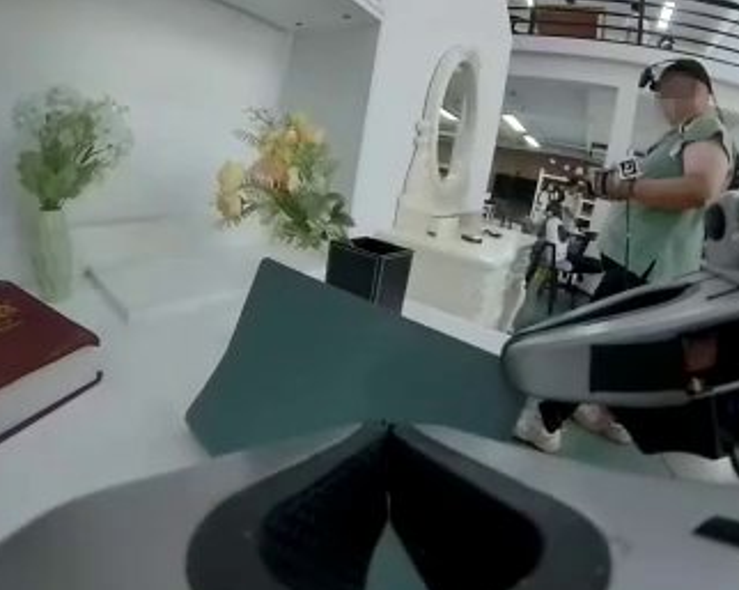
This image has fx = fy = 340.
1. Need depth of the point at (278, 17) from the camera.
I'd say 22.2 in.
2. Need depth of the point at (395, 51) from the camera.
I'd say 38.5 in.
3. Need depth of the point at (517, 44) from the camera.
I'd say 127.6 in.
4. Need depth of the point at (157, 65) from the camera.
I'd say 18.5 in.
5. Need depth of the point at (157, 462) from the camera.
I'd say 9.3 in.
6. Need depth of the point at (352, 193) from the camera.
I'd say 25.8 in.
